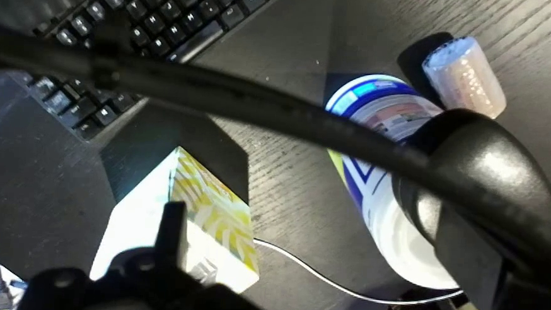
<question>What's the range from the camera to the spot at (465, 36), in millimeters? No need to be exact. Write numbers in words.</question>
<answer>Four hundred ninety-three millimetres</answer>
<question>How far is the spot at (215, 156) from me, looking through this camera, in millimeters? No need to be exact. Write numbers in words.</question>
<answer>Five hundred fourteen millimetres</answer>
<question>the camera and the spot at (154, 220) more than 800 millimetres apart? Answer yes or no.</question>
<answer>No</answer>
<question>Measure how much further back the spot at (367, 300) is relative to the spot at (137, 211). Measure in millimeters. No need to be exact. Write numbers in words.</question>
<answer>One hundred eighty-one millimetres</answer>
<question>Judge whether the spot at (448, 108) lies more than 1000 millimetres away from the camera. Answer yes or no.</question>
<answer>No</answer>
<question>At what distance from the camera does the spot at (315, 281) appear, in millimeters? No need to be exact. Write numbers in words.</question>
<answer>Six hundred millimetres</answer>
<question>Could you work out the distance between the spot at (215, 156) and the spot at (465, 36), in millimeters? No need to be exact. Write numbers in words.</question>
<answer>Two hundred eighty-four millimetres</answer>
<question>Measure the spot at (448, 108) to the spot at (315, 281), straight line. Measure in millimeters. No need to be exact. Write numbers in words.</question>
<answer>Two hundred sixty-six millimetres</answer>
